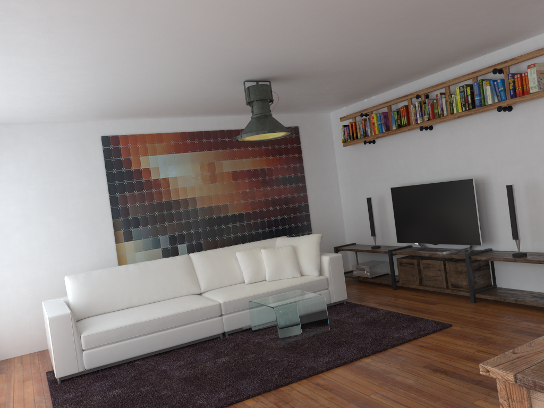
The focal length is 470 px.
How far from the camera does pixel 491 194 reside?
494cm

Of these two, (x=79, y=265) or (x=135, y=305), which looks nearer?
(x=135, y=305)

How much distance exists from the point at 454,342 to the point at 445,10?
2.54 meters

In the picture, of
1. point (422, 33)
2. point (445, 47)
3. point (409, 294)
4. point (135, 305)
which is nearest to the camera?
point (422, 33)

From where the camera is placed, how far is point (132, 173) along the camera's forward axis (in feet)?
18.8

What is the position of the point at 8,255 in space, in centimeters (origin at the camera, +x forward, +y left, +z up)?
(507, 284, -55)

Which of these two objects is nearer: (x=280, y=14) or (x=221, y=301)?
(x=280, y=14)

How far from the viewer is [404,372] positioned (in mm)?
3331

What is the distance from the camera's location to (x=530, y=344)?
1.63m

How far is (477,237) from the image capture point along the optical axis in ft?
16.2

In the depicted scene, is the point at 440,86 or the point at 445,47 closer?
the point at 445,47

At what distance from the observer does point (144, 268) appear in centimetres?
501

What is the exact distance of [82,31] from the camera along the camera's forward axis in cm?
289

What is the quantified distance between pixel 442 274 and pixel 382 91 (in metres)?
2.42

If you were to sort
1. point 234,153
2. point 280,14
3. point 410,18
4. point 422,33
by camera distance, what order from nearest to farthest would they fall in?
point 280,14 < point 410,18 < point 422,33 < point 234,153

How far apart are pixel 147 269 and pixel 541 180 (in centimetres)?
402

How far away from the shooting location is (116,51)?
3315 mm

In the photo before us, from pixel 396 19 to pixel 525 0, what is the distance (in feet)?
3.01

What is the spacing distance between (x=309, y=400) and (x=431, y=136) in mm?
3602

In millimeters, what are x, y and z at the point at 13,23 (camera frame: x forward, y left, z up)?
(2641, 1452, 1014)

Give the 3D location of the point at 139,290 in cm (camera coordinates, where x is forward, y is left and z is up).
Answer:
(485, 136, -89)

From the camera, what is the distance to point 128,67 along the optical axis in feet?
12.1

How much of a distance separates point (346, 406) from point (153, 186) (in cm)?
379
